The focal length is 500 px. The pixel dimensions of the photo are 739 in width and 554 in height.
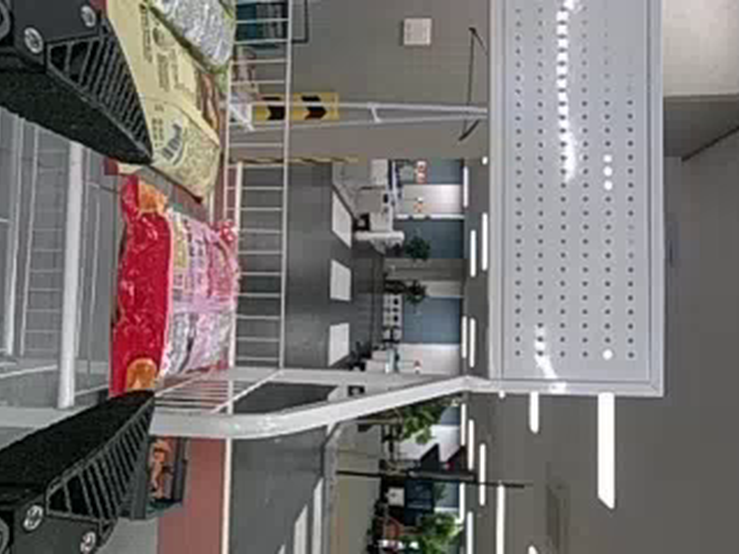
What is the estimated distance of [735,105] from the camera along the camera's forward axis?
87.26 inches

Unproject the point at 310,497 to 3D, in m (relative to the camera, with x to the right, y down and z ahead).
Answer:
(-0.697, 2.588, 5.848)

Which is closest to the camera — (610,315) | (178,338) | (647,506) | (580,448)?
(178,338)

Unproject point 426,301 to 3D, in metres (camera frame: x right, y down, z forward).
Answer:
(1.169, 0.508, 10.609)

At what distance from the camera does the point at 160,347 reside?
1.579 ft

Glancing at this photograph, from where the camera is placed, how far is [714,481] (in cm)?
261.1

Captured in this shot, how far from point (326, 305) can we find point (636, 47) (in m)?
6.42

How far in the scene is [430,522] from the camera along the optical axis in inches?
382.11

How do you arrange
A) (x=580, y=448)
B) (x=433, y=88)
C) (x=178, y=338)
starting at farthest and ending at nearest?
(x=580, y=448), (x=433, y=88), (x=178, y=338)

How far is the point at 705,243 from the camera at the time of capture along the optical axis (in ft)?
8.94

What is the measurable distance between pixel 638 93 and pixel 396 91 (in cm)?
174.7

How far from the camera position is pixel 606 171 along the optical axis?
2.329 ft

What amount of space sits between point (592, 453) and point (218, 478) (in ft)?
10.41

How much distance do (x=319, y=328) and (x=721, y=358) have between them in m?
4.70

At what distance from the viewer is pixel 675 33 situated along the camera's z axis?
2.18 m

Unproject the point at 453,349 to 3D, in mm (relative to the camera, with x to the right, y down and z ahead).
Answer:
(1748, 1523, 10607)

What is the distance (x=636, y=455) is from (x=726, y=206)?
6.108ft

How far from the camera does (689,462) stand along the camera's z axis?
286.0 centimetres

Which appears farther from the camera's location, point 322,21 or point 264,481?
point 264,481

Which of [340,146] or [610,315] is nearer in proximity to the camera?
[610,315]

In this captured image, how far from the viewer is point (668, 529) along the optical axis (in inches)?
120.42

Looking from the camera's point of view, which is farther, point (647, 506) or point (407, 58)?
point (647, 506)

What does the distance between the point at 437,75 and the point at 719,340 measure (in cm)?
194.0
